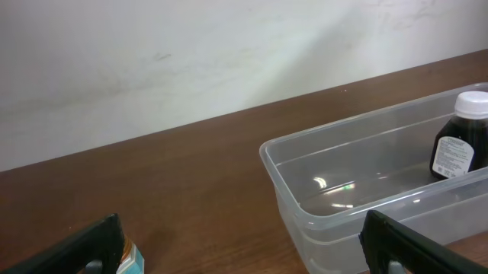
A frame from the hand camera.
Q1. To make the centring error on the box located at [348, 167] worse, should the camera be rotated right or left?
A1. left

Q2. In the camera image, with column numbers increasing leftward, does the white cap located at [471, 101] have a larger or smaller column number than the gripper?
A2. smaller

